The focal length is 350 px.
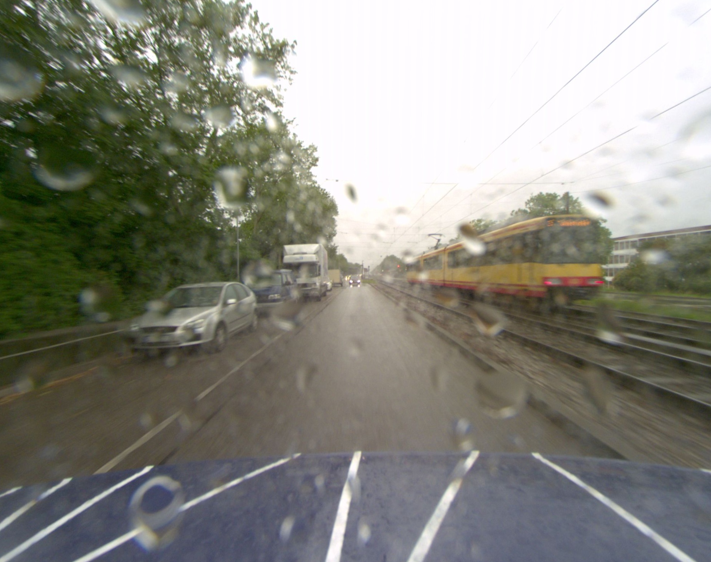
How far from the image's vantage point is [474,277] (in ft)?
60.9

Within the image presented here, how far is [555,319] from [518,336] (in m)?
3.73

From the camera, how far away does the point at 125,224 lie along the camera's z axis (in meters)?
12.6

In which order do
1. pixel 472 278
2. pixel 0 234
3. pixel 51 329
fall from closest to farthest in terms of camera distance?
1. pixel 0 234
2. pixel 51 329
3. pixel 472 278

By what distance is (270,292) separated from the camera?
13.7 m

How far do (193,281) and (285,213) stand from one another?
25215 mm

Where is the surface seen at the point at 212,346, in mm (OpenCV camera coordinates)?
(-2870, 1308, 7045)

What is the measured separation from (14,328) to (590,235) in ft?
57.8

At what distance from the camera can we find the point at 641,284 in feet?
109

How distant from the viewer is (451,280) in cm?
2351

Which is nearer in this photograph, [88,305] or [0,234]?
[0,234]

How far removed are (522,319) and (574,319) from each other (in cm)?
217

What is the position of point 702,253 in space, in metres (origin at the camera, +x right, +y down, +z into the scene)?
(37.28, -2.93, 36.96)

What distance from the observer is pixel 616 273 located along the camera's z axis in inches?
420

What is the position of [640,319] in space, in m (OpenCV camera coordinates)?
(9.59, 1.27, 11.63)

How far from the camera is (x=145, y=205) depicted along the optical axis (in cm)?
1411

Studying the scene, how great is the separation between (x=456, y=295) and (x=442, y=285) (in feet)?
6.72

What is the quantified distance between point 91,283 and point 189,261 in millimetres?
6070

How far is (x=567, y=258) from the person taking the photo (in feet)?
38.6

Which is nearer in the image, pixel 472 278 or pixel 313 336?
pixel 313 336

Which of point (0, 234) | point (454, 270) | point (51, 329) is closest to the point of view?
point (0, 234)

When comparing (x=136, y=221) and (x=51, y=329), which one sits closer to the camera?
(x=51, y=329)

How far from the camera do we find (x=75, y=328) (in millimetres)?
10380
